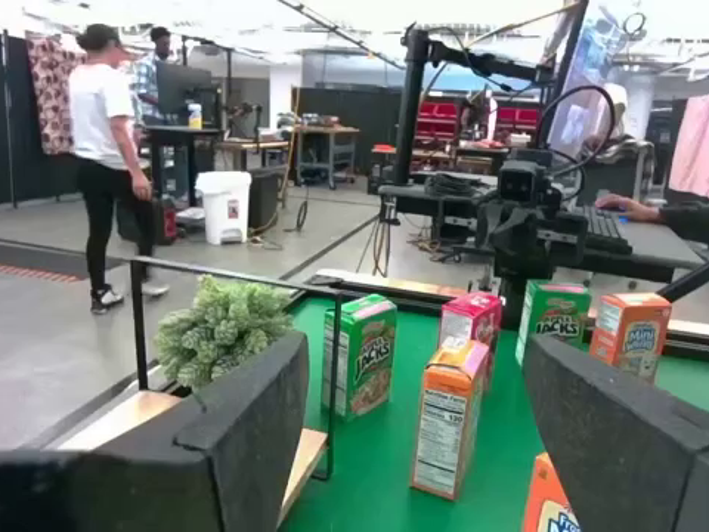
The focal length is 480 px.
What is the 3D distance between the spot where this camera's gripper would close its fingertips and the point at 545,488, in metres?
0.230

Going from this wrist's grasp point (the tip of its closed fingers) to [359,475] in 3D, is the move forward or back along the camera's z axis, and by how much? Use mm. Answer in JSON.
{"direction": "forward", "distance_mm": 327}

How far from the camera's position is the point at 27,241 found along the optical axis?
3.938 meters

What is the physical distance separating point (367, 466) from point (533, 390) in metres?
0.384

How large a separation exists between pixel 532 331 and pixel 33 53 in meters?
5.862

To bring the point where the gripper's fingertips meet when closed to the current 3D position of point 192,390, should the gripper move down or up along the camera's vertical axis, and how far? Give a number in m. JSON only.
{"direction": "down", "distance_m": 0.101}

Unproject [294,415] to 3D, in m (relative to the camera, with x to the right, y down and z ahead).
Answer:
(-0.011, 0.029, 0.093)

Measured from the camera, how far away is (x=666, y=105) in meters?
4.790

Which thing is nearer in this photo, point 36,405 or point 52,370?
point 36,405

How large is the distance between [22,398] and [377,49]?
4.673 m

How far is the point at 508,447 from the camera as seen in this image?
480mm

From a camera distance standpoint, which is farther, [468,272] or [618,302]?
[468,272]

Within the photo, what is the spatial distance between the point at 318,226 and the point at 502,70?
3808mm

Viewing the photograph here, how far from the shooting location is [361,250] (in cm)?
424.3

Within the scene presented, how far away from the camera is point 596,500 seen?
7.6 cm

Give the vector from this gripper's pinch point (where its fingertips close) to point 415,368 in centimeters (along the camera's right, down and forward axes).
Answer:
(6.6, 11.5, 51.7)

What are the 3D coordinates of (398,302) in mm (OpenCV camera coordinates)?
(76, 63, 829)

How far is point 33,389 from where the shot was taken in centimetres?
203.8

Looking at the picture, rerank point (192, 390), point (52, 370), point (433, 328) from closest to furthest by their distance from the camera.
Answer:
point (192, 390)
point (433, 328)
point (52, 370)

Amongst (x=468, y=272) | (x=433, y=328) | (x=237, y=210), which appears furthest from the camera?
(x=237, y=210)

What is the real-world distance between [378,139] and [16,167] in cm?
377.0

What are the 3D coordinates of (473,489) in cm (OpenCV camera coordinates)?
(10.7, 20.1, 42.2)

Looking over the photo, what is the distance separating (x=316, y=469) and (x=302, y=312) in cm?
36.9

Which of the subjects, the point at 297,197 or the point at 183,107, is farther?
the point at 297,197

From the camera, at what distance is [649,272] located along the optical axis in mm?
1046

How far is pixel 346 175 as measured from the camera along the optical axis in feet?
18.872

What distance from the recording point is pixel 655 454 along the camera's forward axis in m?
0.062
